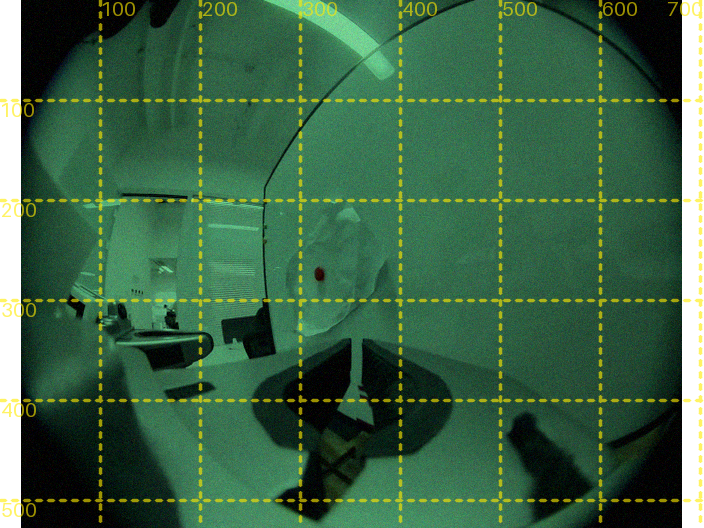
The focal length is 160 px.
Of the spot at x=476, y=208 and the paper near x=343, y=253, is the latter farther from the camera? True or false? true
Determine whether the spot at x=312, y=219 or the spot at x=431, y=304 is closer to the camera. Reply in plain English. The nearer to the camera, of the spot at x=312, y=219 and the spot at x=431, y=304, is the spot at x=431, y=304.
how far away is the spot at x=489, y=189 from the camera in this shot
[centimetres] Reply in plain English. The camera sees the spot at x=489, y=189 at a depth of 12.5 centimeters.
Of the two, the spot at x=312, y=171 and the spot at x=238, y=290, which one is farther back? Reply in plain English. As for the spot at x=312, y=171 and the spot at x=238, y=290, the farther away is the spot at x=238, y=290.
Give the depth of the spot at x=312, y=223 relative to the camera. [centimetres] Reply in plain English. The distance from the camera to the spot at x=312, y=223 is 35.3 centimeters.
